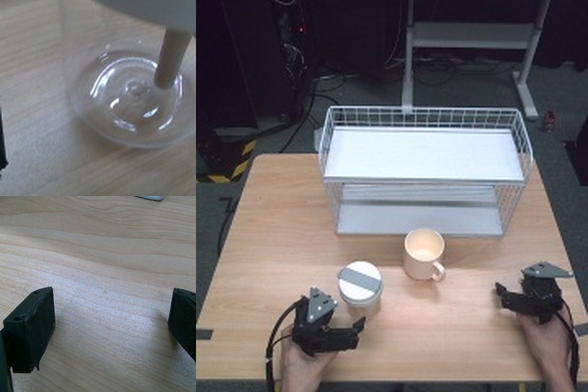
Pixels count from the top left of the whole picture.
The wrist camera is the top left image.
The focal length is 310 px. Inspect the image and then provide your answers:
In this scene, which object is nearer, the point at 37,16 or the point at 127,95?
the point at 127,95

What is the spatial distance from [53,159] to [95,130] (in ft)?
0.076

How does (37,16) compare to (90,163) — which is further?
(37,16)

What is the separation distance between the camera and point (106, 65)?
166mm

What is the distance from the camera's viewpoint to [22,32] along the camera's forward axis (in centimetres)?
17.5

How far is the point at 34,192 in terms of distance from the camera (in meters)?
0.129

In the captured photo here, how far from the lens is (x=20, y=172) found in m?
0.133

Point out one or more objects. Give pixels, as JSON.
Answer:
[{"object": "jar", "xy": [158, 73]}]

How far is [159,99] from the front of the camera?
156mm

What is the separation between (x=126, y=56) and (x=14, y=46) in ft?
0.200

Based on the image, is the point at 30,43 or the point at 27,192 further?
the point at 30,43

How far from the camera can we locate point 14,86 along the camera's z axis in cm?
15.6

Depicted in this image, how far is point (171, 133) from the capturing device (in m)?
0.146

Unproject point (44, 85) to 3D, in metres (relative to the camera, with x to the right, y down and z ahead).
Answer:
(-0.027, -0.007, 0.157)

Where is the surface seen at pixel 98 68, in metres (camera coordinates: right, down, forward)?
(0.000, -0.016, 0.164)

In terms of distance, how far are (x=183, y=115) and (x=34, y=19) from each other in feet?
0.328

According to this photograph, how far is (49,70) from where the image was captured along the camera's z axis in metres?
0.162

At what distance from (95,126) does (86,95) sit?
0.059 ft
